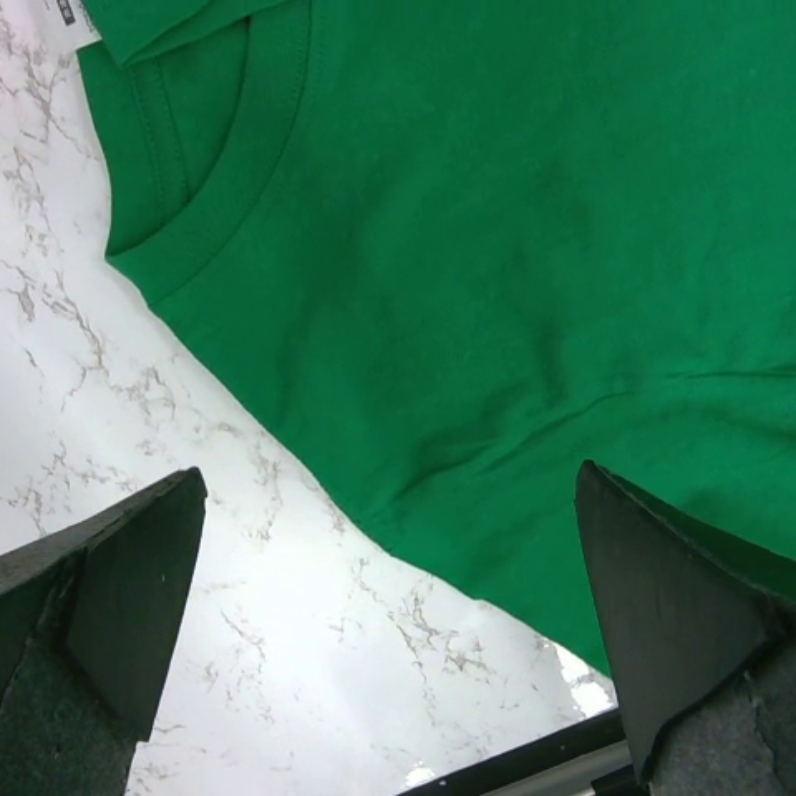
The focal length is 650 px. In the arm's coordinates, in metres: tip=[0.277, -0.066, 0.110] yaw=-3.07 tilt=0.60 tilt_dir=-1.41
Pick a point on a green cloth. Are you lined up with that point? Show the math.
Green cloth: pixel (481, 244)
Going straight down, the gripper lands at: (406, 380)
Offset right in the image: about 0.027 m
Offset up in the image: about 0.049 m
Image right, in the arm's axes = (cos(yaw), sin(yaw)) = (cos(-3.07), sin(-3.07)) = (-0.997, -0.072)
Image up, in the arm's axes = (-sin(yaw), cos(yaw)) = (0.072, -0.997)
Move = offset right * image right + offset up * image up = 0.027 * (-0.997, -0.072) + 0.049 * (0.072, -0.997) = (-0.023, -0.051) m
Target = tip + move = (0.277, -0.066) + (-0.023, -0.051) = (0.254, -0.117) m
Distance to move = sqrt((-0.023)^2 + (-0.051)^2) = 0.056 m
Lined up (within 0.02 m)? 0.056 >= 0.02, so no
